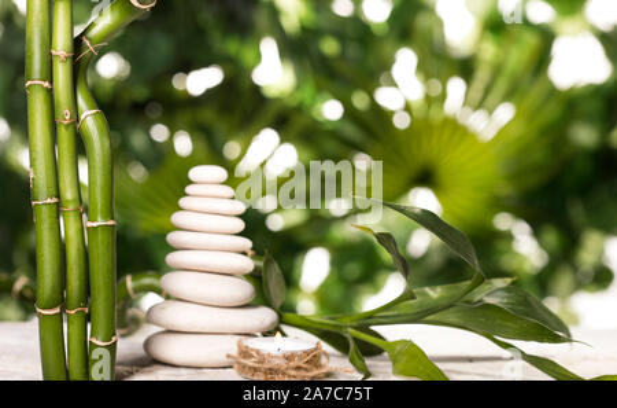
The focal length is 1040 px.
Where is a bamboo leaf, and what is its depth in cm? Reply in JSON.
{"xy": [495, 323], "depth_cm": 56.2}
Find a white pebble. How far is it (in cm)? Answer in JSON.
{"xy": [211, 318], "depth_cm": 55.5}
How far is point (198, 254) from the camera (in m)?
0.56
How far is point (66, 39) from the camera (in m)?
0.49
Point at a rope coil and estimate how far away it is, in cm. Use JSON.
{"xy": [283, 363], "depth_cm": 52.6}
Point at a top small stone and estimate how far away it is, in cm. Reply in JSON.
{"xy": [207, 175], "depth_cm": 56.6}
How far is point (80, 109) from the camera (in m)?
0.50
